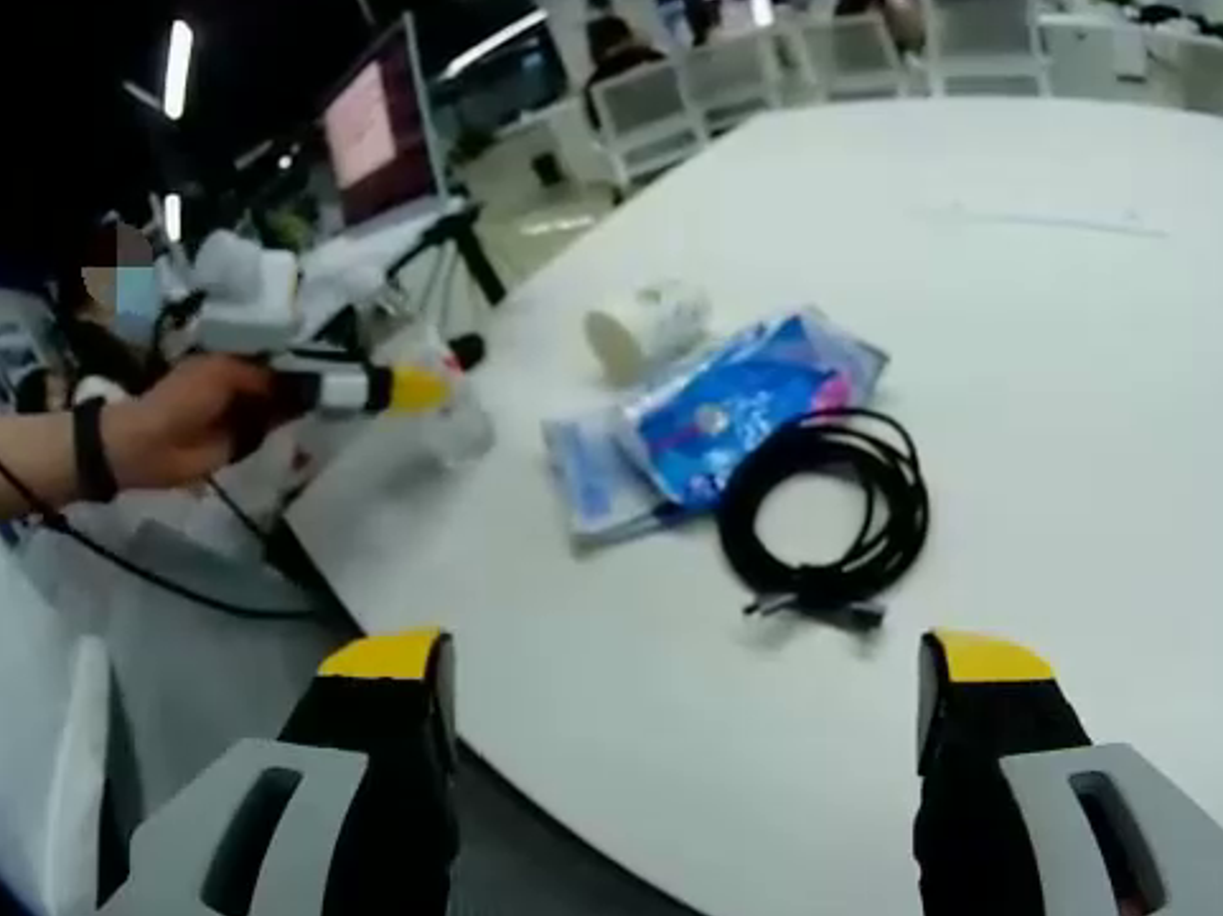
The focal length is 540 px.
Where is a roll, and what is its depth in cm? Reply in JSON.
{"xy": [647, 329], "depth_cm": 38.5}
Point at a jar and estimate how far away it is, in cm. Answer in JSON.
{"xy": [441, 441], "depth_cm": 39.0}
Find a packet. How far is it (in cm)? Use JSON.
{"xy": [720, 405], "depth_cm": 32.2}
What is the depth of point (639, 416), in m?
0.340
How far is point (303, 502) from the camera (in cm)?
47.0
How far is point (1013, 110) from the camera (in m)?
0.690
